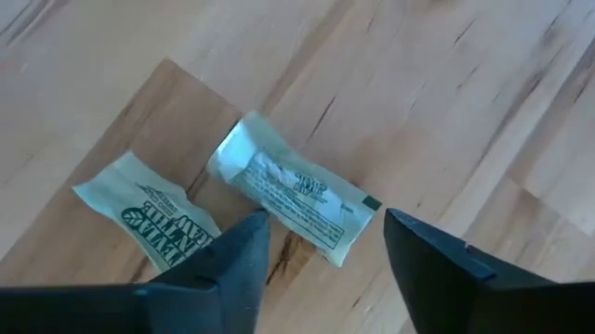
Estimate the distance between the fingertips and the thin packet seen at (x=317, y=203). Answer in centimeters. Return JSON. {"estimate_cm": 0.9}
